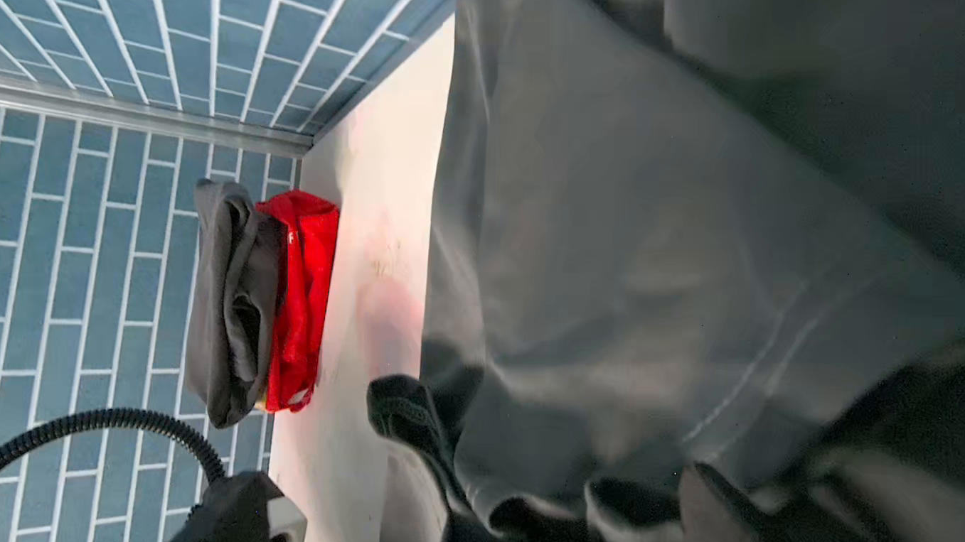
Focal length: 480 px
Q: Using depth, how far is the cloth located at column 238, row 235 from the red bag located at column 309, row 217, in m? Format: JSON
A: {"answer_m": 0.065}
Q: Longest side of the cloth located at column 238, row 235 — how long, in m? Format: JSON
A: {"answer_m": 0.219}
Q: Depth of the red bag from the viewer, in m? Format: JSON
A: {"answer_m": 0.473}
Q: From the camera, how far is the cloth located at column 238, row 235, in m? Format: JSON
A: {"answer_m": 0.446}
